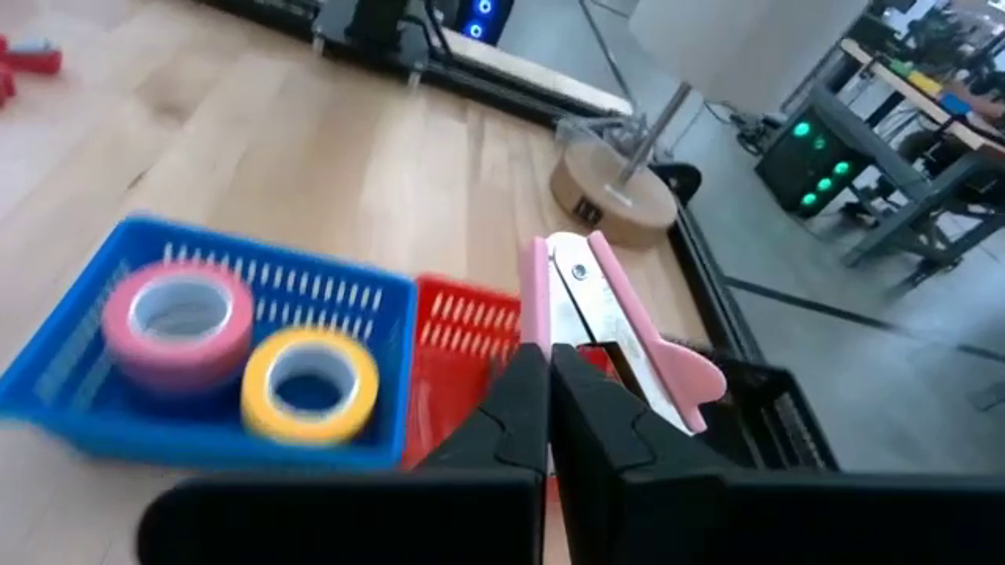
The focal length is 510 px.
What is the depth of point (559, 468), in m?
0.090
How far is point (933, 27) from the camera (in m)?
3.363
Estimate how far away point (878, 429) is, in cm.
204.3
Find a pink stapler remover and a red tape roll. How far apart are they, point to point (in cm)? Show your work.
Pink stapler remover: pixel (581, 308), depth ≈ 13.0 cm
Red tape roll: pixel (179, 308), depth ≈ 24.8 cm
Offset across the image ≈ 17.8 cm
Depth offset = 24.8 - 13.0 = 11.8 cm
Straight-line distance = √(offset across the image² + depth offset²) = √(17.8² + 11.8²) = 21.4 cm
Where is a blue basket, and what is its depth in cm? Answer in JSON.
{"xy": [65, 390], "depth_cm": 21.4}
